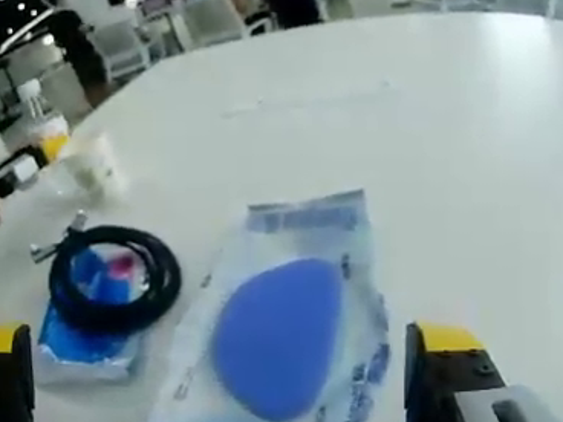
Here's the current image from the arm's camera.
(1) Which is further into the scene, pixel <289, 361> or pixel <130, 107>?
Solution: Pixel <130, 107>
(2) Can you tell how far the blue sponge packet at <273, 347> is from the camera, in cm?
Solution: Approx. 18.2 cm
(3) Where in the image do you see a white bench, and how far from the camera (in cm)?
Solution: <484, 149>, 28.8 cm
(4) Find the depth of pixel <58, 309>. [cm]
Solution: Approx. 19.6 cm
